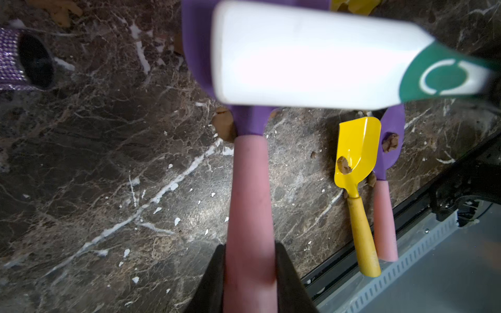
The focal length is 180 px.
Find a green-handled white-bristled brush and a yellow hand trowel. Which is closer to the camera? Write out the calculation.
Green-handled white-bristled brush: pixel (291, 56), depth ≈ 6.2 cm
Yellow hand trowel: pixel (359, 132), depth ≈ 23.1 cm
Compare the depths: 6.2 < 23.1
Closer to the camera: green-handled white-bristled brush
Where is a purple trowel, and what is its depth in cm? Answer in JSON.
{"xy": [394, 118], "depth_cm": 24.8}
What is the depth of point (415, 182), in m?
0.30
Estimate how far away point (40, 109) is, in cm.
14.3
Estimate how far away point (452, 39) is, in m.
0.28
